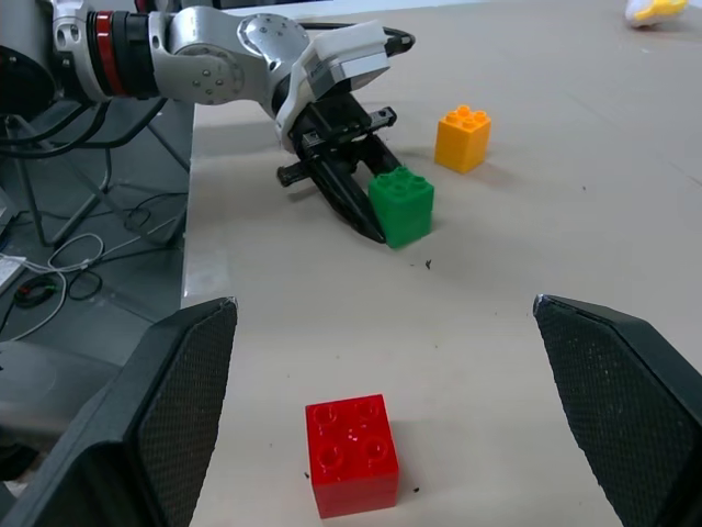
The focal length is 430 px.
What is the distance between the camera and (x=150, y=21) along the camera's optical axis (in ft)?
0.97

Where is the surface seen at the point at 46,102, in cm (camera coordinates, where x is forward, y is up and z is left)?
(28.9, 10.7, 20.1)

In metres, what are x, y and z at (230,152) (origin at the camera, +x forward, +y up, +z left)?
(0.379, 0.096, 0.100)

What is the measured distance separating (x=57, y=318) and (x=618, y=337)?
1478 millimetres

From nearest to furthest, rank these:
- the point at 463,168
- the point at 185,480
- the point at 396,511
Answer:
the point at 185,480
the point at 396,511
the point at 463,168

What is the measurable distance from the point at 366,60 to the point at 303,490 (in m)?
0.23

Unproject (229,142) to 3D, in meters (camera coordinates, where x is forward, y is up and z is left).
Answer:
(0.391, 0.108, 0.105)

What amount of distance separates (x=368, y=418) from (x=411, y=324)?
0.282 feet

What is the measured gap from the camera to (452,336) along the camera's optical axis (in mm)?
230

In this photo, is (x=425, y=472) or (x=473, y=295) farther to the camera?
(x=473, y=295)

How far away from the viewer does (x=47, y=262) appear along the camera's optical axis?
140.3 centimetres

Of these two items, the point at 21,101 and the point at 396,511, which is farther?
the point at 21,101

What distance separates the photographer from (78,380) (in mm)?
390

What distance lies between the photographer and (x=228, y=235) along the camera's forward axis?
29.7 cm

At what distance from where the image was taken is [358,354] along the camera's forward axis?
0.22m

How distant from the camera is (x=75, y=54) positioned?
0.28 metres

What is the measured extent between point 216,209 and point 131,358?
262 millimetres

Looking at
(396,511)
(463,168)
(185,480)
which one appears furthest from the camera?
(463,168)

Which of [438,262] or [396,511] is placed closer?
[396,511]

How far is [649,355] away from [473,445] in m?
0.14

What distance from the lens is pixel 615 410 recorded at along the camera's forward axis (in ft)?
0.24

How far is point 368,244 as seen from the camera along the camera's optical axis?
28.5 centimetres

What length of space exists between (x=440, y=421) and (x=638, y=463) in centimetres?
13.4
